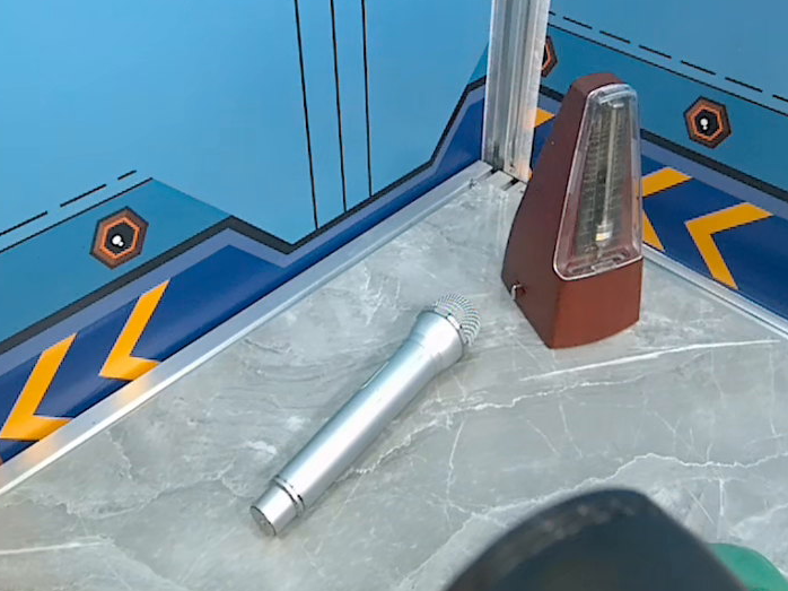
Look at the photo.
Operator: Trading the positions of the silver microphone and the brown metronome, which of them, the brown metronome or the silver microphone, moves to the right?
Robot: The silver microphone.
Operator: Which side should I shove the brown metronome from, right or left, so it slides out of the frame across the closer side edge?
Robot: Left.
